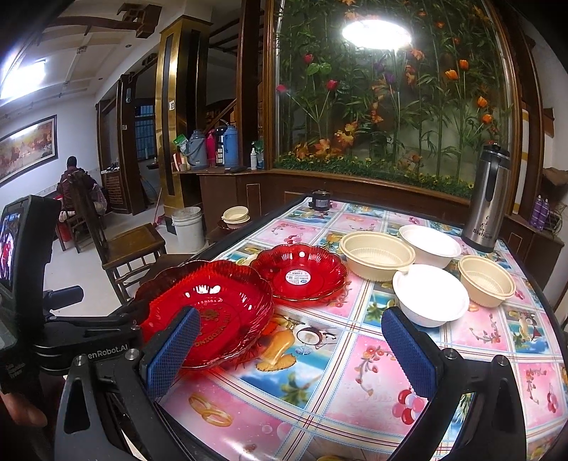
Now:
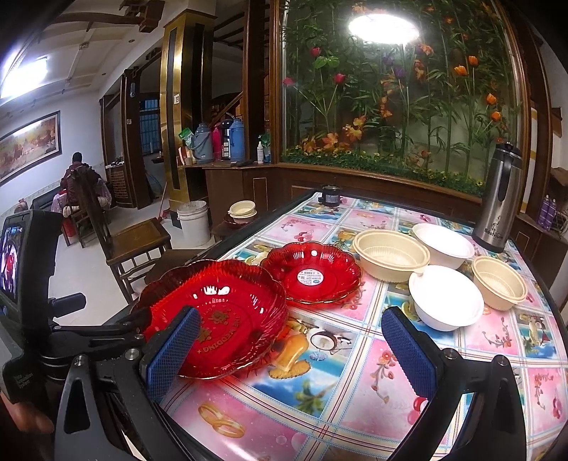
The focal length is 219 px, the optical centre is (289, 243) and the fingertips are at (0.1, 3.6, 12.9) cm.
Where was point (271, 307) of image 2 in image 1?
[258, 304]
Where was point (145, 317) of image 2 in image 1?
[141, 311]
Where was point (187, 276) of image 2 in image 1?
[181, 276]
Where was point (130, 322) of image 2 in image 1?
[126, 314]
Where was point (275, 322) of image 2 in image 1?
[262, 318]
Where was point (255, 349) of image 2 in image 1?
[243, 344]
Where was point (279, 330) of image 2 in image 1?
[264, 325]
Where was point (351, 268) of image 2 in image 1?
[337, 268]
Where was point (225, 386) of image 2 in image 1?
[214, 378]
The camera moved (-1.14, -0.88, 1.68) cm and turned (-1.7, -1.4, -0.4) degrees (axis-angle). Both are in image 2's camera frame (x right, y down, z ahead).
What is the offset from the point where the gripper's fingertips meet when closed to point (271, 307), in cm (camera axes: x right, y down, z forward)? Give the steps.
In image 1: (258, 304)
Lens distortion: small
Corrected for the turn = (258, 304) rotated by (1.7, 1.4, 0.4) degrees = (263, 297)
Parallax in y = 297 − 307 = -10 px
Pixels from centre = 297 − 243 = 54 px
Depth = (focal length × move down − pixels from centre × move ahead) / parallax = (219 × (-0.88) − 54 × 1.68) / (-10) = (-192.72 − 90.72) / (-10) = -283.44 / (-10) = 28.3 cm
Right of the camera ≈ -2.5 cm
Down from the camera ≈ 8.5 cm
Offset = (right, down, depth) − fingertips = (-2.5, 8.5, 28.3) − (0.1, 3.6, 12.9) = (-2.6, 4.9, 15.4) cm
Between the fingers? no
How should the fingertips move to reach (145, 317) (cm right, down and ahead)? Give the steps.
In image 1: (141, 311)
Lens distortion: too large to triangulate
Estimated depth ≈ 15.4 cm
Right of the camera ≈ -12.7 cm
Down from the camera ≈ 6.5 cm
Offset = (right, down, depth) − fingertips = (-12.7, 6.5, 15.4) − (0.1, 3.6, 12.9) = (-12.8, 2.9, 2.5) cm
Between the fingers? no
